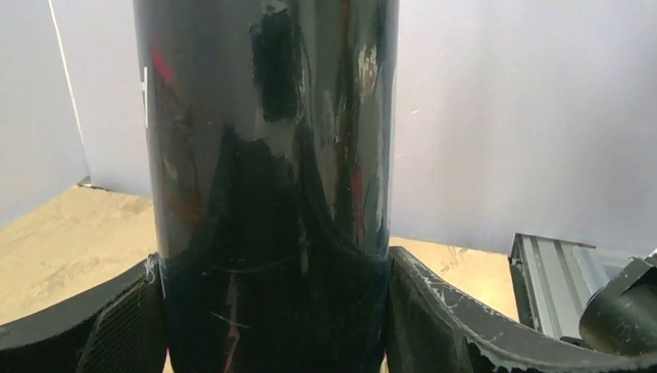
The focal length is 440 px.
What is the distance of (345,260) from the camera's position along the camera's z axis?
0.10 meters

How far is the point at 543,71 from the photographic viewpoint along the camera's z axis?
525 mm

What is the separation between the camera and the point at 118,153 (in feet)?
2.46

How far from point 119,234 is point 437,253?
44.1 centimetres

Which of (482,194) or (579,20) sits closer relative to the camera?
(579,20)

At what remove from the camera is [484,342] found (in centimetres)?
7.8

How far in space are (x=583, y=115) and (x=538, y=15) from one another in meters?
0.13

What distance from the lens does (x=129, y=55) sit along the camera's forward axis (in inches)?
26.25

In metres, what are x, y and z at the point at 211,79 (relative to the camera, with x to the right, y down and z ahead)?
(-0.023, -0.021, 0.084)

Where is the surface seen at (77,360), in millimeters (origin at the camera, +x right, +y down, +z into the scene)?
(-46, 32, 78)

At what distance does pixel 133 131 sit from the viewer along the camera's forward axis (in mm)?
724

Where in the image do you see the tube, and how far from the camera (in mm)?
(266, 137), 88 mm

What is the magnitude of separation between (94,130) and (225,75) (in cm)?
77.2

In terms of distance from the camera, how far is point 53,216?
0.65m

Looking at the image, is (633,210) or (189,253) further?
(633,210)

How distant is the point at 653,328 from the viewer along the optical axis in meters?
0.27

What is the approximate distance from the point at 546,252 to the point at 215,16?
0.61 meters

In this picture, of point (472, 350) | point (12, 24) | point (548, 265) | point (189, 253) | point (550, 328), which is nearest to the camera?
point (472, 350)
